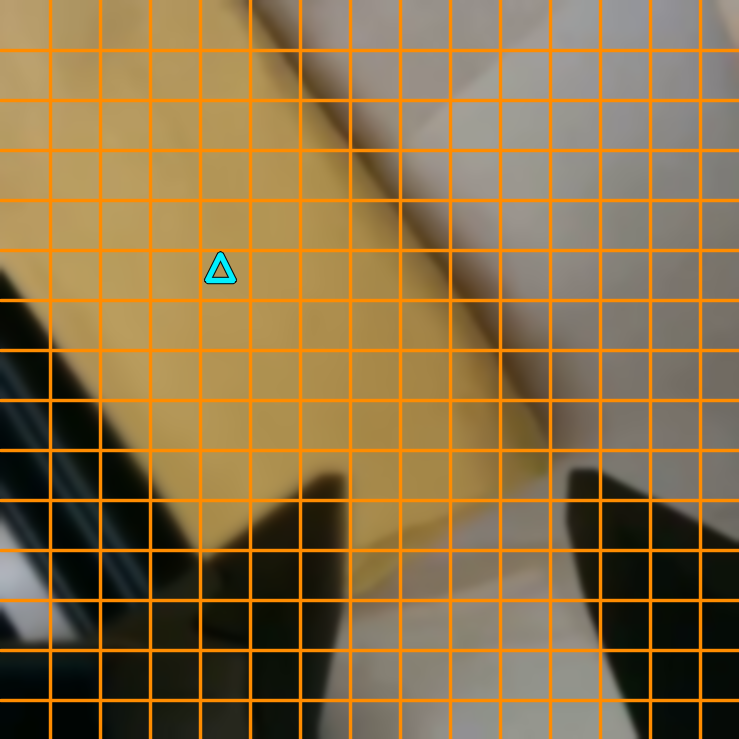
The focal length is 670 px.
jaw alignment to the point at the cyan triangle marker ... 5cm left, then 3cm up
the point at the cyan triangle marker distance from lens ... 16cm
